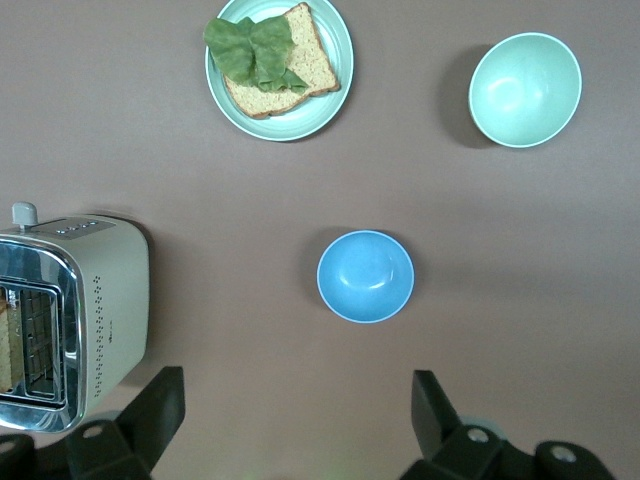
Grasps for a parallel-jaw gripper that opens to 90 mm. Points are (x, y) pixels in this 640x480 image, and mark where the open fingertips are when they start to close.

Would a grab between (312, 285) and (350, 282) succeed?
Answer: Yes

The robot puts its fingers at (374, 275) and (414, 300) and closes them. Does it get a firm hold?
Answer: Yes

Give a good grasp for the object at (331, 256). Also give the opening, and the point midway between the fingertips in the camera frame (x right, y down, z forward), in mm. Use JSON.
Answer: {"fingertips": [[370, 277], [400, 317]], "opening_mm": 76, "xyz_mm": [92, 79, 572]}

